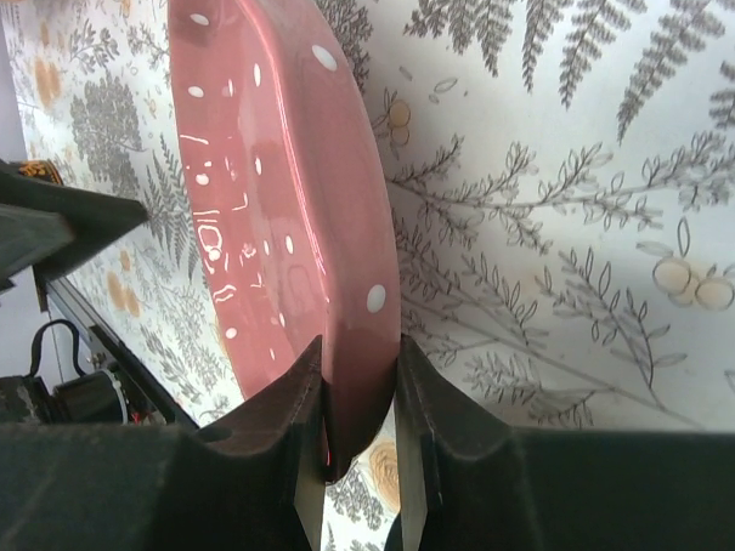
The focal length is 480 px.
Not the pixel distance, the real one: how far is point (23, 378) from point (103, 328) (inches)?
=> 3.7 in
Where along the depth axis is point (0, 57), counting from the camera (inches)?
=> I'd say 21.7 in.
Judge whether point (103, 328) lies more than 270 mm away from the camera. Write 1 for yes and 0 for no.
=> 1
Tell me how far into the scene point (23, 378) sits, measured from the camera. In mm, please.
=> About 435 mm from the camera.
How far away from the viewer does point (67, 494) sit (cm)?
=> Maybe 3.1 cm.
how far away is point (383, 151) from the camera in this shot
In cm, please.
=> About 18.6 cm from the camera.
